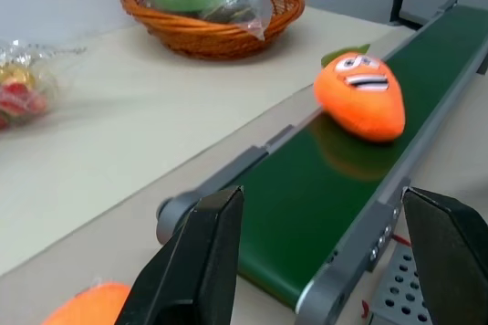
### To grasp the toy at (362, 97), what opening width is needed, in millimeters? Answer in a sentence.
The toy at (362, 97) is roughly 56mm across.

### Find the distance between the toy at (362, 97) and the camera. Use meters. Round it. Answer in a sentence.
Measured from the camera, the toy at (362, 97) is 0.26m away.

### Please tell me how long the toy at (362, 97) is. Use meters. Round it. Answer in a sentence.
In real life, the toy at (362, 97) is about 0.08m long.

